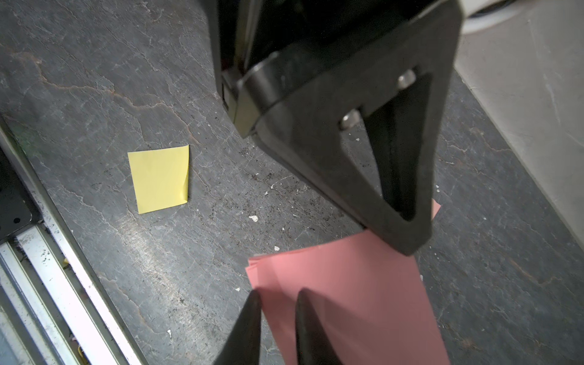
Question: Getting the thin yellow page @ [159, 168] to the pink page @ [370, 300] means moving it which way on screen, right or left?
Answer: Right.

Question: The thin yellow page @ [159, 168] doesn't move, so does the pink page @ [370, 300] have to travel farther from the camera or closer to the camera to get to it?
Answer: Farther.

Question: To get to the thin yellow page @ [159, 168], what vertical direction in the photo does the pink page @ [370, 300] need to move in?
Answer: Up.

